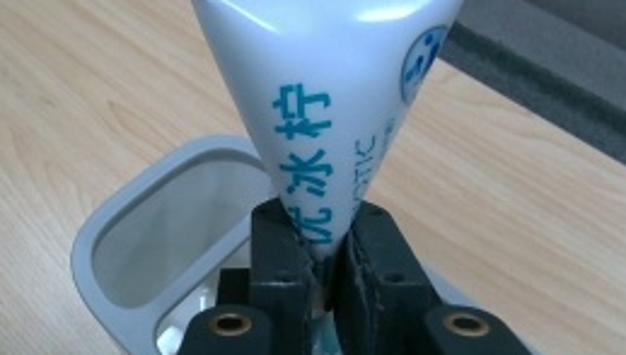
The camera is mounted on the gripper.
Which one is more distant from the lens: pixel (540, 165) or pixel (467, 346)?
Probably pixel (540, 165).
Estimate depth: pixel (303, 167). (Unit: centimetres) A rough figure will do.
About 8 centimeters from the camera.
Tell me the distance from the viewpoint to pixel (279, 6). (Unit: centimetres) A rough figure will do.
About 7 centimeters from the camera.
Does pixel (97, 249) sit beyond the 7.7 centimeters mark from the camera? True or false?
true
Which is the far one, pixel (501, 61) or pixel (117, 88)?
The more distant is pixel (501, 61).
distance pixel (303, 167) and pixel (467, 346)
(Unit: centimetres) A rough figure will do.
approx 3 centimeters
